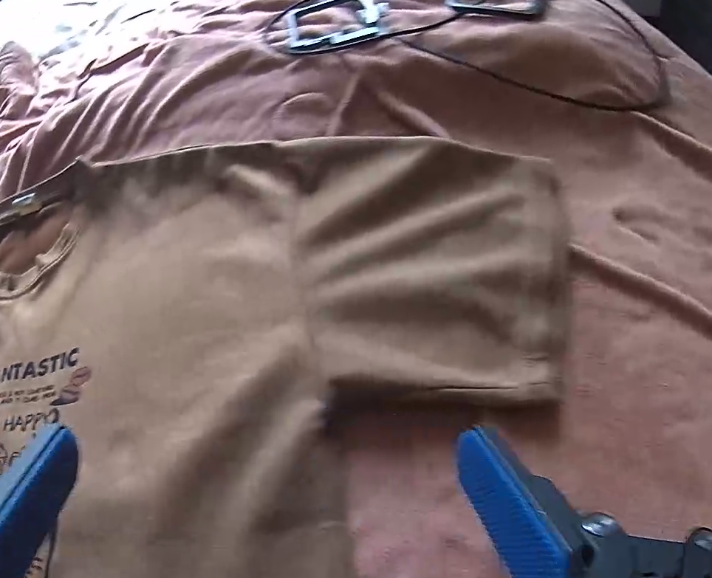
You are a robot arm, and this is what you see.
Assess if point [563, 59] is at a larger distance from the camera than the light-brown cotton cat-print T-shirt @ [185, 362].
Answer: yes
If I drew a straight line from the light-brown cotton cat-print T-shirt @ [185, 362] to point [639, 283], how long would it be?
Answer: approximately 27.8 centimetres
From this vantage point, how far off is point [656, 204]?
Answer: approximately 27.5 centimetres
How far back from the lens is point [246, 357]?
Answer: approximately 26.2 centimetres
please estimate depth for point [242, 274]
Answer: approximately 29.3 centimetres
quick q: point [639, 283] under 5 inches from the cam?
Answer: no
